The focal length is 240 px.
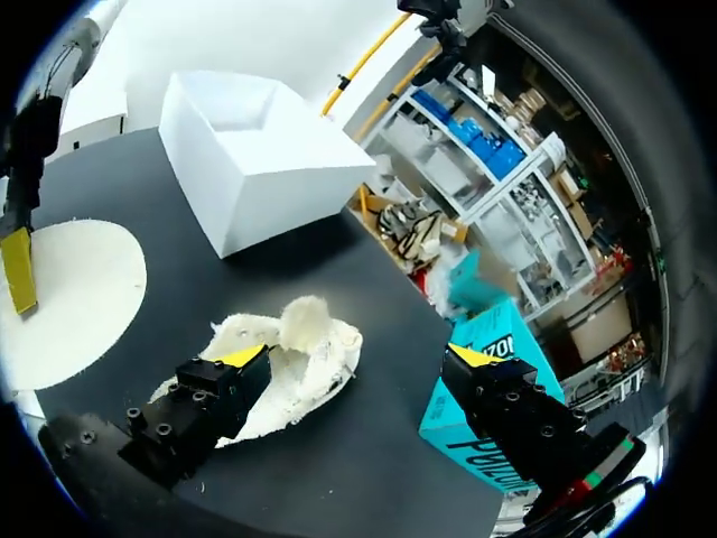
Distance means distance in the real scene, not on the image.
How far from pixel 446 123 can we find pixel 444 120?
0.038 meters

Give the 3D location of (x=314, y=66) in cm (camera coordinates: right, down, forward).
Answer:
(-32.3, -141.8, 121.5)

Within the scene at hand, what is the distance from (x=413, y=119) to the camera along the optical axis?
2217 mm

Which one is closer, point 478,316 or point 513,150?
point 478,316

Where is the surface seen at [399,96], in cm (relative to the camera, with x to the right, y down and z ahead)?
(37.3, -158.9, 178.8)

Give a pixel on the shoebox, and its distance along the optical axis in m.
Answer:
[251, 157], 0.431 m

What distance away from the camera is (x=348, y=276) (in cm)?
42.2

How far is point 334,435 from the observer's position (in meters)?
0.239

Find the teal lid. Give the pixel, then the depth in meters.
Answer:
(480, 285), 1.491 meters

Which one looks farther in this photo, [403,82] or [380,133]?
[380,133]

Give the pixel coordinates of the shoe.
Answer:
(297, 354)

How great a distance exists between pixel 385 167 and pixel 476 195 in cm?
97.4

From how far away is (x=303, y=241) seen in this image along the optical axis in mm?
401

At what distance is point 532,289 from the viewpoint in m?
1.881

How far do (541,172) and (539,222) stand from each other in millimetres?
449

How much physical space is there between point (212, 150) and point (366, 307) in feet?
1.104

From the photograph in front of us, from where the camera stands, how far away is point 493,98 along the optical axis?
4.890 ft

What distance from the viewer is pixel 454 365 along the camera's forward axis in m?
0.097

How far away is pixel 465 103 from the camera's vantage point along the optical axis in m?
1.822

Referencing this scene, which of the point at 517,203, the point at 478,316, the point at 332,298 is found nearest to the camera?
the point at 332,298
